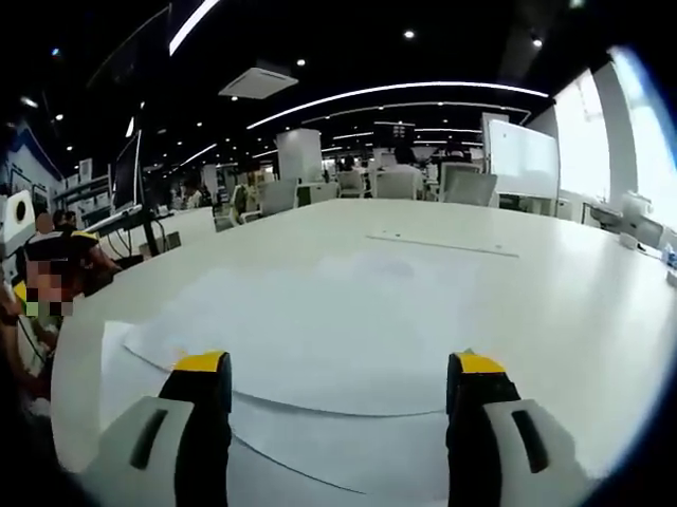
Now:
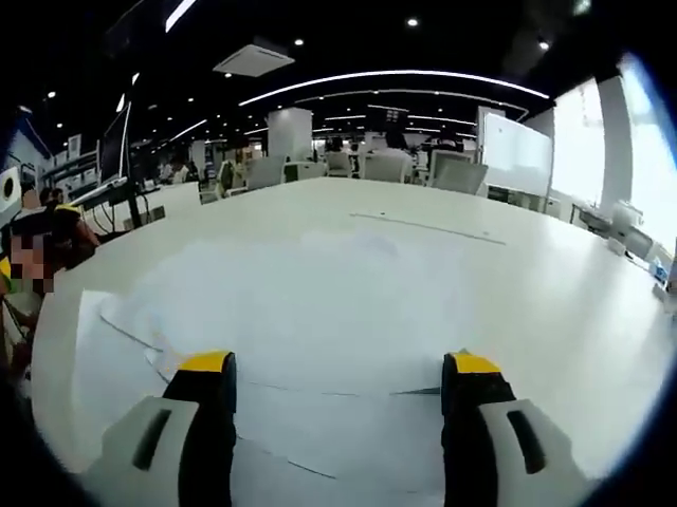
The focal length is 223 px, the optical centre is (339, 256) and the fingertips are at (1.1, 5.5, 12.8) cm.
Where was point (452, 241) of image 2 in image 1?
[464, 257]
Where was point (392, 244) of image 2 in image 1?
[405, 264]
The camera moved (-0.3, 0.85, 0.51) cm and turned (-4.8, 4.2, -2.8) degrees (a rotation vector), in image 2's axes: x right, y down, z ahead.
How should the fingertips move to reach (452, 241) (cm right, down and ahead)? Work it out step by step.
In image 1: (464, 257)
Lens distortion: too large to triangulate
Depth ≈ 29.9 cm
Right of the camera ≈ 16.7 cm
Down from the camera ≈ -2.3 cm
From the fingertips = (right, down, depth) - fingertips = (16.7, -2.3, 29.9) - (1.1, 5.5, 12.8) = (15.6, -7.8, 17.1) cm
Between the fingers? no
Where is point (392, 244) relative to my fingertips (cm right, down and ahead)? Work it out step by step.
In image 1: (405, 264)
Lens distortion: small
With the camera's turn undone = (405, 264) rotated by (4.8, -4.2, 2.8) degrees = (388, 248)
Shift in x = 388 - 392 = -4 px, too small to triangulate
Depth ≈ 28.5 cm
Right of the camera ≈ 7.0 cm
Down from the camera ≈ -1.6 cm
From the fingertips = (right, down, depth) - fingertips = (7.0, -1.6, 28.5) - (1.1, 5.5, 12.8) = (5.9, -7.1, 15.7) cm
Between the fingers? no
